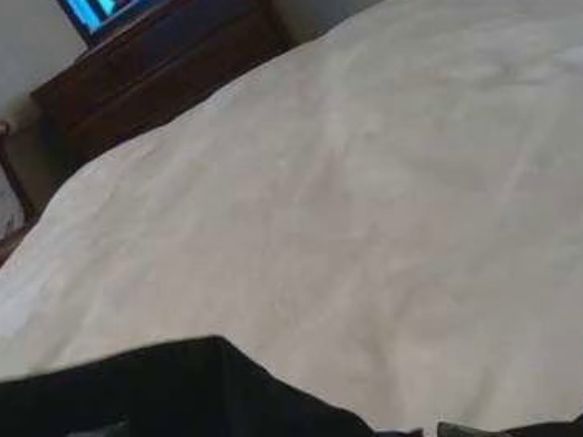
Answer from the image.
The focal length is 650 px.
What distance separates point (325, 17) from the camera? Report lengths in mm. 3329 mm
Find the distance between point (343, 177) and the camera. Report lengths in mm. 576 mm
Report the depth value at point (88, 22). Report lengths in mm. 3284 mm
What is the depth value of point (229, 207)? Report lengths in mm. 672 mm
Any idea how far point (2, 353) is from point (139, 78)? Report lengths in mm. 2445 mm
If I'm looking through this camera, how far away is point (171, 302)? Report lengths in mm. 540 mm
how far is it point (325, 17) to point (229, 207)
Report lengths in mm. 2839 mm
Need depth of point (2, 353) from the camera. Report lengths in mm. 647 mm
